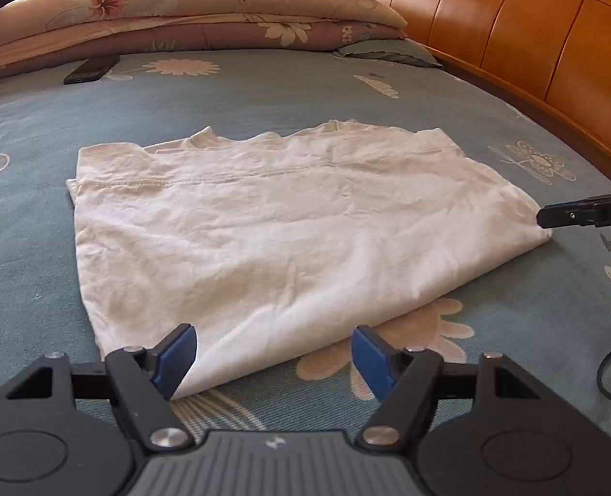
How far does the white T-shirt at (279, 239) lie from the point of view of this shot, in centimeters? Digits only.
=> 27
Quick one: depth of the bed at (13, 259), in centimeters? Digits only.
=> 20
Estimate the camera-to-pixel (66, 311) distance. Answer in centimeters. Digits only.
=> 18
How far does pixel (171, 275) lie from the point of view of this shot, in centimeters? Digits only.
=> 22
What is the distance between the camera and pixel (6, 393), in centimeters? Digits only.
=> 6
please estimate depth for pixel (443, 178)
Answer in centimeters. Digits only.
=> 40
